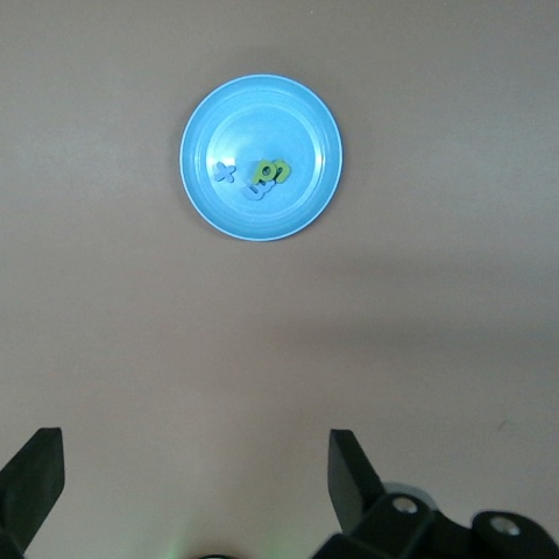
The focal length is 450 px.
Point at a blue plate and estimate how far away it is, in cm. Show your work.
Position in the image: (262, 154)
Endpoints: (202, 215), (319, 99)
Span in pixels = sqrt((319 - 202)^2 + (215 - 99)^2) = 165 px
Actual span ≈ 19.8 cm
Depth = focal length * actual span / span in pixels = 450 * 19.8 / 165 = 54.0 cm
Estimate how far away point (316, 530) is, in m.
0.667
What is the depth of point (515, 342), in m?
0.600
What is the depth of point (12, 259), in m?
0.621
